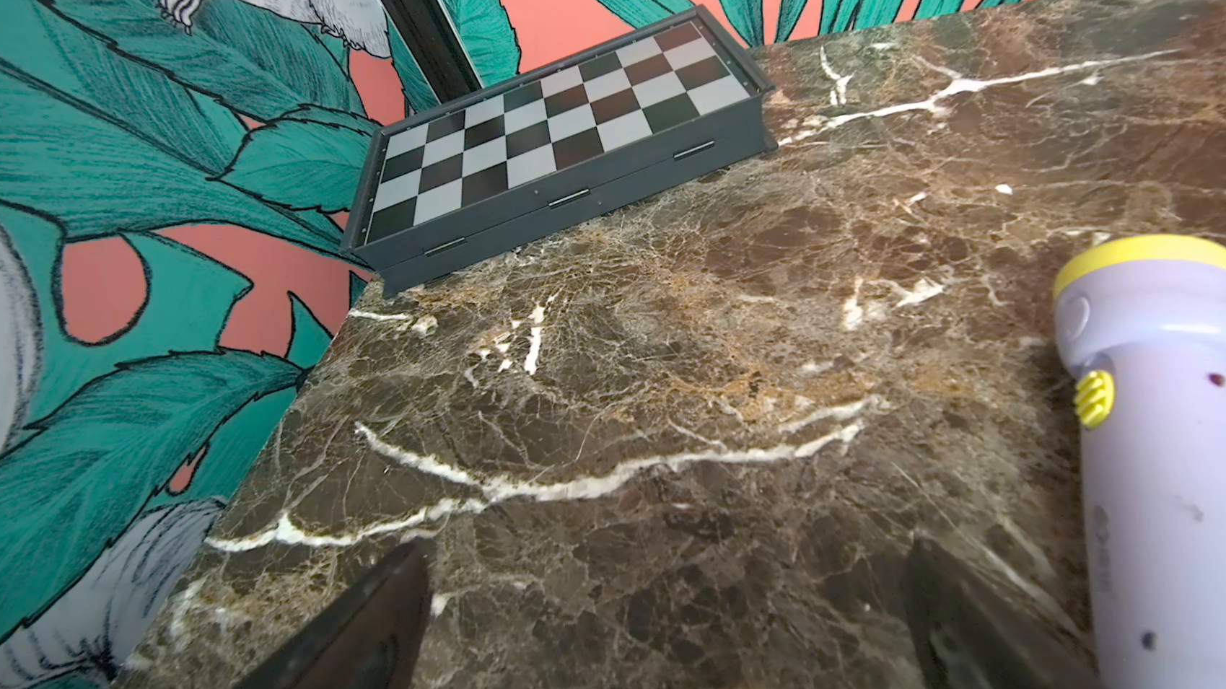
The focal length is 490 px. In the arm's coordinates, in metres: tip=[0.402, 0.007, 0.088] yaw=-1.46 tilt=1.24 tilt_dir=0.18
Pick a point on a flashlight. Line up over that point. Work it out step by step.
Flashlight: at (1203, 609)
Spot straight below the gripper: (714, 644)
Gap right in the picture ≈ 0.111 m
Gap up in the picture ≈ -0.003 m
Picture right, in the arm's axes = (cos(yaw), sin(yaw)) = (cos(-1.46), sin(-1.46)) = (0.111, -0.994)
Picture up, in the arm's axes = (-sin(yaw), cos(yaw)) = (0.994, 0.111)
Move = gap right · picture right + gap up · picture up = 0.111 · (0.111, -0.994) + (-0.003) · (0.994, 0.111) = (0.009, -0.111) m
Target = tip + move = (0.402, 0.007) + (0.009, -0.111) = (0.411, -0.104) m
Length of the move = √(0.009² + (-0.111)²) = 0.111 m
Already lined up (within 0.02 m)? 0.111 ≥ 0.02, so no
